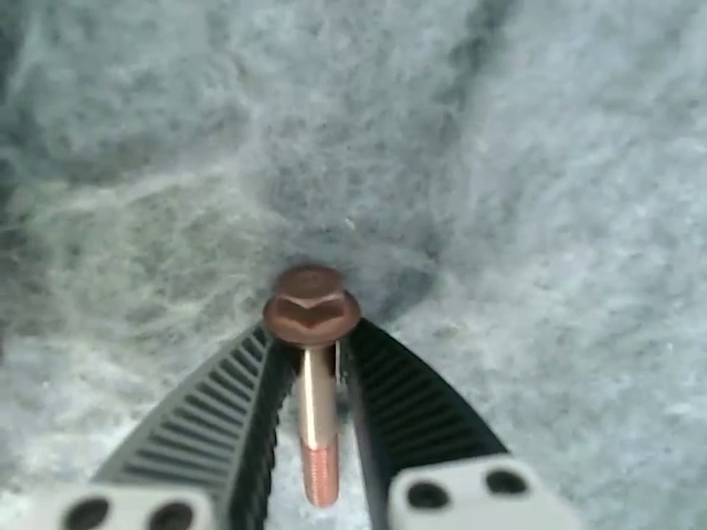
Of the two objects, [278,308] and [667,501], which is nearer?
[278,308]

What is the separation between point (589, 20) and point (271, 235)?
0.08m

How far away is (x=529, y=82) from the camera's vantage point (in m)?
0.10

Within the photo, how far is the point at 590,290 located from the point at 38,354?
13.8 cm

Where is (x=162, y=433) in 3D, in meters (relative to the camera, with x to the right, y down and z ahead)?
(-0.032, 0.030, 0.088)

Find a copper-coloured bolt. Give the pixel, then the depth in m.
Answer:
[314,331], 0.106 m

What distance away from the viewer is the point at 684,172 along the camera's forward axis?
0.11 meters

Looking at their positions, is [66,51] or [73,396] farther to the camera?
[73,396]

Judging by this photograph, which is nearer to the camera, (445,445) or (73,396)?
(445,445)

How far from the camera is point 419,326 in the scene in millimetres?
128

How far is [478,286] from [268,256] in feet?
0.17

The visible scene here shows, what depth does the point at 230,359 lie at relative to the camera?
105 millimetres

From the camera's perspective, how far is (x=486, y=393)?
0.458ft

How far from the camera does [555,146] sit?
10.9 cm

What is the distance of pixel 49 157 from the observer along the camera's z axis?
102 millimetres

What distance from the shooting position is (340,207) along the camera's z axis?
0.366 feet

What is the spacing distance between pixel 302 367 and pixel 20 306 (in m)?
0.07

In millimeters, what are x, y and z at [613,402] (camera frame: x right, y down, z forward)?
(78, 40, 145)
